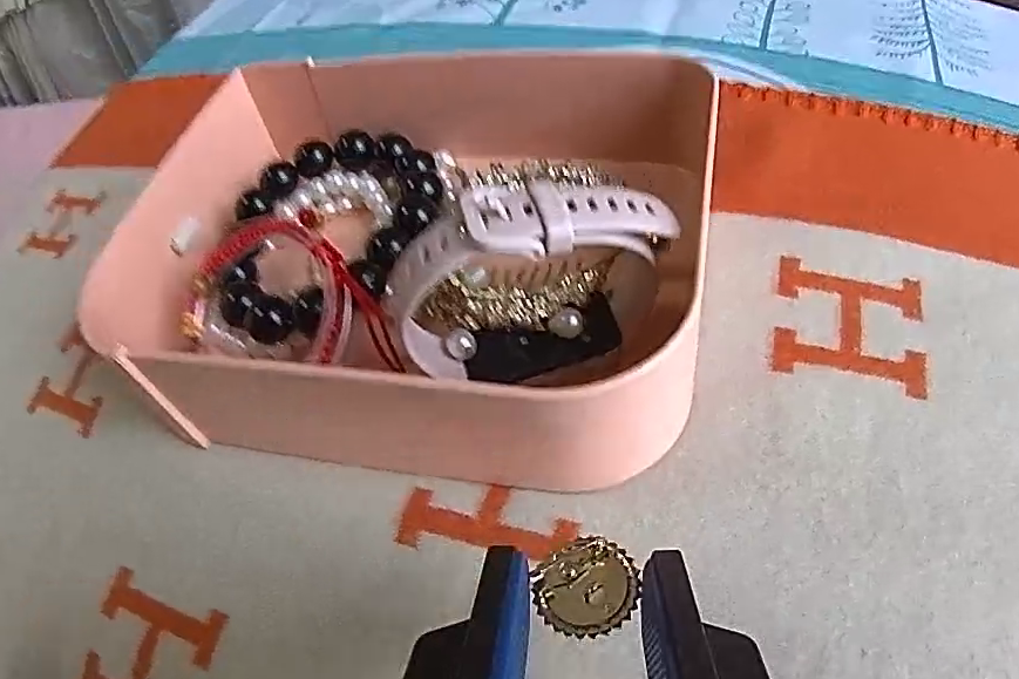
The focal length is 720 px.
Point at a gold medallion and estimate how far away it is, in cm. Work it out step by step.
Position in the image: (584, 586)
Edge pixels: (563, 548), (611, 630)
Span in pixels = sqrt((611 - 563)**2 + (630 - 548)**2) = 95 px
Real span ~ 1.7 cm
Distance = focal length * real span / span in pixels = 720 * 1.7 / 95 = 12.9 cm
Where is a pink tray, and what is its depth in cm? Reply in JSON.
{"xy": [637, 115], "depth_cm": 22.3}
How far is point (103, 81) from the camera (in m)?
1.17
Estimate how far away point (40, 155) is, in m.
0.56
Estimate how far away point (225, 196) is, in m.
0.23
